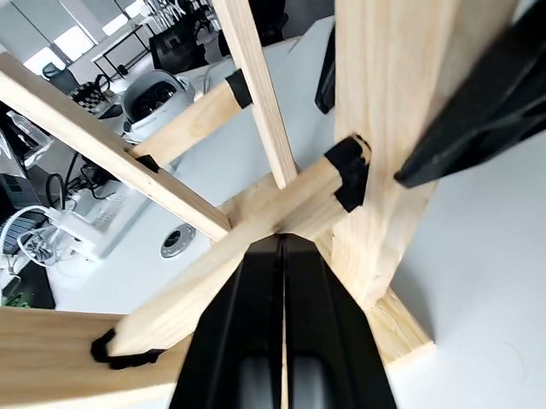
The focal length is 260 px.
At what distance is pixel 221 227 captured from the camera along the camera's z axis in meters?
0.282

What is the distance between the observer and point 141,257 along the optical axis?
38.2 centimetres

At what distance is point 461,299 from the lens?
7.03 inches

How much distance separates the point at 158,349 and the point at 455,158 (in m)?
0.159

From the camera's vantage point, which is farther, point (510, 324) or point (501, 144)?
point (510, 324)

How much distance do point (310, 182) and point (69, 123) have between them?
0.608 feet

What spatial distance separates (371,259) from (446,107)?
0.274ft

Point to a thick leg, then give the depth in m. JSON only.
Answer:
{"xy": [384, 128], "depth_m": 0.080}

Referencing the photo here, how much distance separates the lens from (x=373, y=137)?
88 mm

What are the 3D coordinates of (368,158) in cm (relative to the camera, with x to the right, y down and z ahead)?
(3.3, -2.4, 9.5)

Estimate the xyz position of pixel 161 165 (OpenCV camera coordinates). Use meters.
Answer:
(-0.104, -0.052, 0.229)

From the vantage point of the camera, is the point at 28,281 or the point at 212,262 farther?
the point at 28,281

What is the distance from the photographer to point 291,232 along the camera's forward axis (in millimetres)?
112

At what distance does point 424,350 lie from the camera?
0.562 ft

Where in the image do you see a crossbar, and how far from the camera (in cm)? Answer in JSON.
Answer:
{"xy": [235, 250], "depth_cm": 10.8}

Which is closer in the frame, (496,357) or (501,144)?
(501,144)

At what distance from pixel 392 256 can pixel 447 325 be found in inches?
3.49

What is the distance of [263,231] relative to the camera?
0.109 m

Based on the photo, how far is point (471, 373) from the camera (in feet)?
0.507
